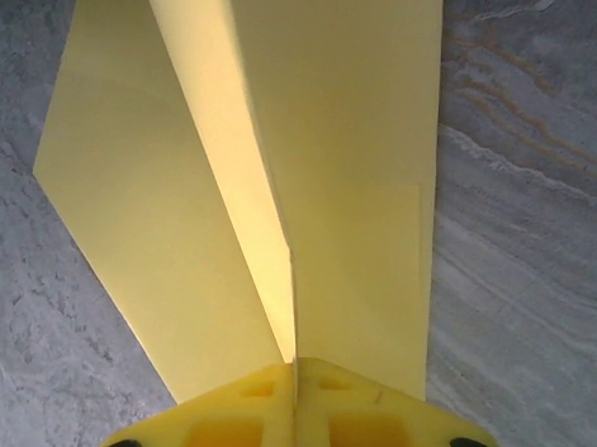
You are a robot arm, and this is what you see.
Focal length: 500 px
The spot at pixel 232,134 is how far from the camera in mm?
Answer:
114 millimetres.
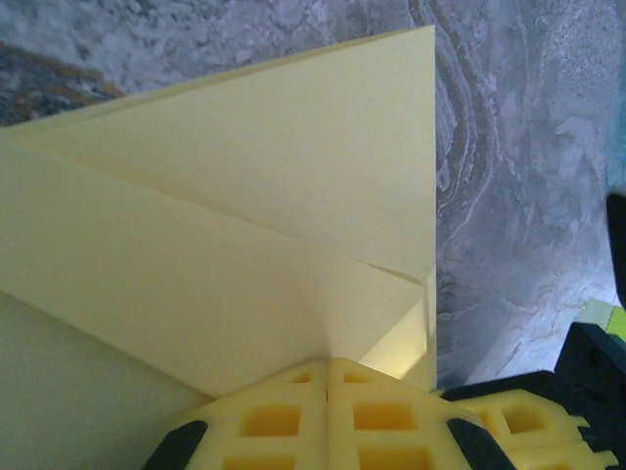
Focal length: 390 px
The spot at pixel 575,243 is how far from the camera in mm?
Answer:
200 millimetres.
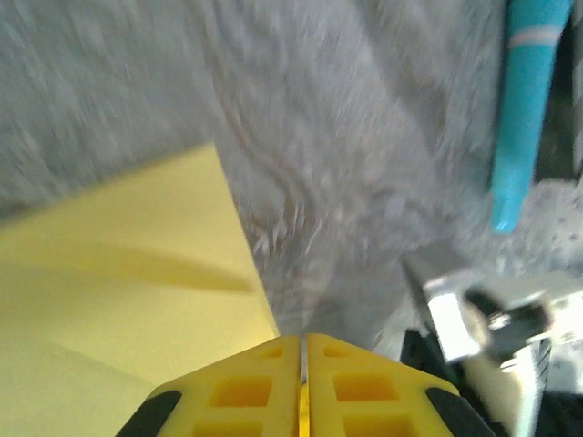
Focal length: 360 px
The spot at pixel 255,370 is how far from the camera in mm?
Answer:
71 millimetres.
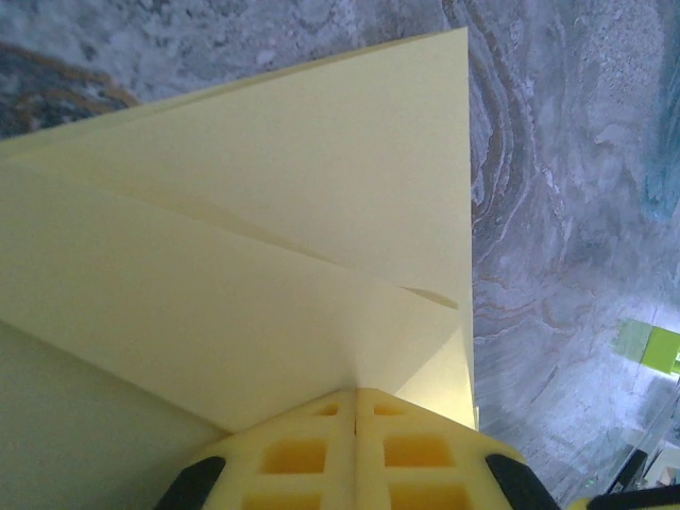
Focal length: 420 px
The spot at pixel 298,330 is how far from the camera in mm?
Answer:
76 millimetres.
